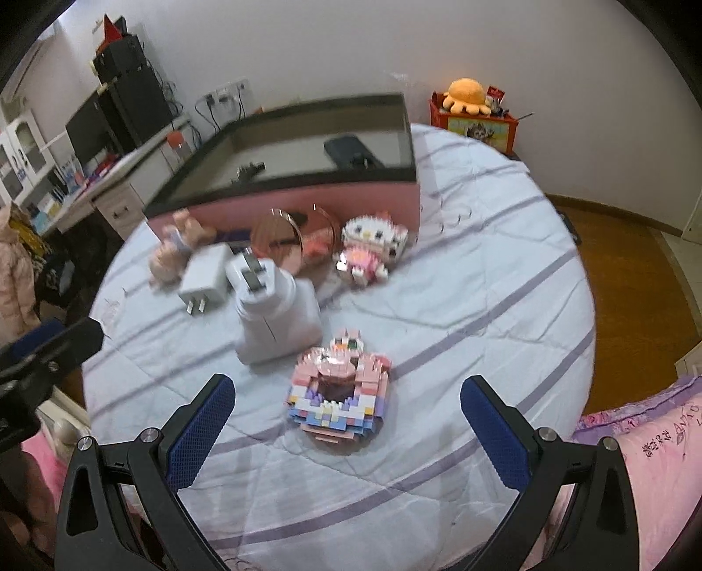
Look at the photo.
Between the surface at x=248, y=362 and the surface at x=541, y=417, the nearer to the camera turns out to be the surface at x=541, y=417.
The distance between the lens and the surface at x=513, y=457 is 6.3 centimeters.
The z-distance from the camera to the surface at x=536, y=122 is 82.2 centimeters.
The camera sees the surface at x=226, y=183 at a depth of 31.7 centimeters.
